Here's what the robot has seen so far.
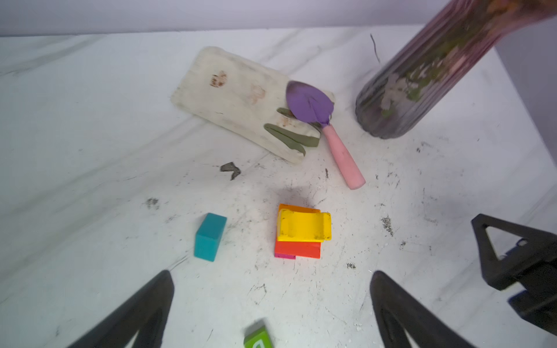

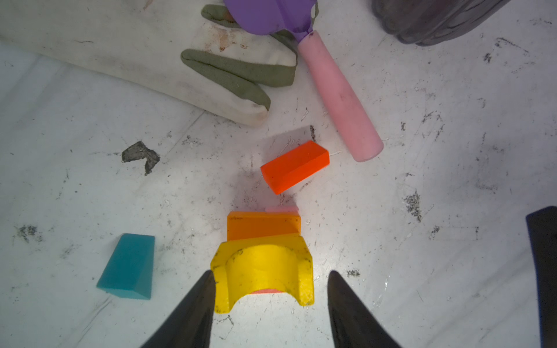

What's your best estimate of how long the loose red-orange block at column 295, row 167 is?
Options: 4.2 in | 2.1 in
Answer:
2.1 in
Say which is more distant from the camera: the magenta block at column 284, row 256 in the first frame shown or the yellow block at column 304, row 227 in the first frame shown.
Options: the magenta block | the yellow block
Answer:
the magenta block
